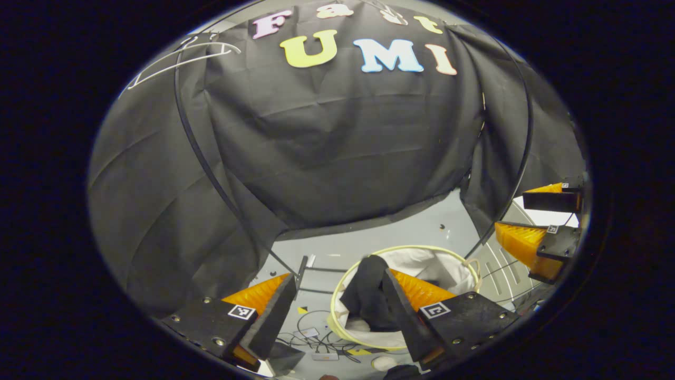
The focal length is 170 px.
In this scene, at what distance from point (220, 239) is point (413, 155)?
117.1 centimetres

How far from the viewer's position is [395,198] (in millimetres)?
1016

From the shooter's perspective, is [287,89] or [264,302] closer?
[264,302]

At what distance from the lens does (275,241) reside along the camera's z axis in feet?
3.92

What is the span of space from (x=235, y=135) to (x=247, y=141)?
3.18 inches

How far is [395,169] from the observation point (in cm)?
87.1

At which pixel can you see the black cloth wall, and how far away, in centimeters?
[327, 148], 79.5 centimeters

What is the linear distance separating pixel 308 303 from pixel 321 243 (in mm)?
497

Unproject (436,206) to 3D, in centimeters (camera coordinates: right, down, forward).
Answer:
(80.4, 11.6, 118.1)

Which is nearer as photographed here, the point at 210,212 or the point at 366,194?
the point at 210,212

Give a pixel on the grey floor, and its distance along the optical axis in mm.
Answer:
[369,237], 1101 mm

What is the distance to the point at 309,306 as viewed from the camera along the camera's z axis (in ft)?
2.46

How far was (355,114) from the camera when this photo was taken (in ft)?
2.27

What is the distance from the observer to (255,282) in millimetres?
935

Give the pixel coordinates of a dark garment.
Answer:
(369,295)

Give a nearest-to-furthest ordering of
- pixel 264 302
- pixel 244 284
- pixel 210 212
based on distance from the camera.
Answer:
1. pixel 264 302
2. pixel 210 212
3. pixel 244 284

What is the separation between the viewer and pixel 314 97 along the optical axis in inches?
25.34

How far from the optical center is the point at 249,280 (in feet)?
2.98

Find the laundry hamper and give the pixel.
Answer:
(464, 264)

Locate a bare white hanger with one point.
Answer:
(184,58)

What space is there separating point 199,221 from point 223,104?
680 millimetres

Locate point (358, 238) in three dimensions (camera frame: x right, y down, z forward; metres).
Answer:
(0.156, 0.354, 1.113)
